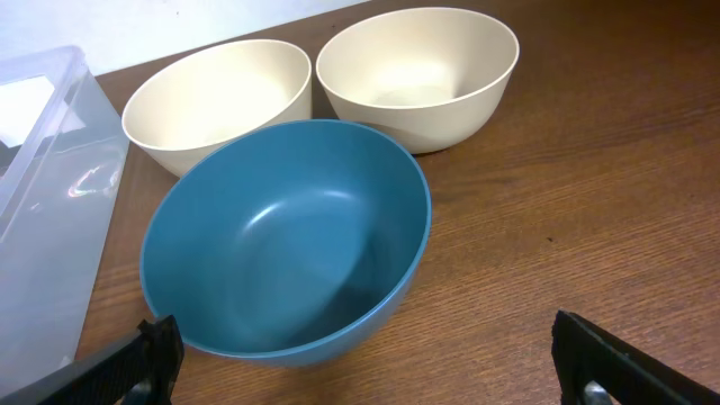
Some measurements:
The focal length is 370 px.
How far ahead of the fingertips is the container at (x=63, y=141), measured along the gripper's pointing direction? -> 20.4 centimetres
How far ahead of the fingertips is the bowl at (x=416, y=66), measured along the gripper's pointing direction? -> 33.8 centimetres
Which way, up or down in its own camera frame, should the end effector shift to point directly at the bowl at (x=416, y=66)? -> Up
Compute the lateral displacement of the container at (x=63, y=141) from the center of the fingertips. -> 23.1 centimetres left
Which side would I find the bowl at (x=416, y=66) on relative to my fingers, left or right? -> Right
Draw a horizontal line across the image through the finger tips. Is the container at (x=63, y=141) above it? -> Yes
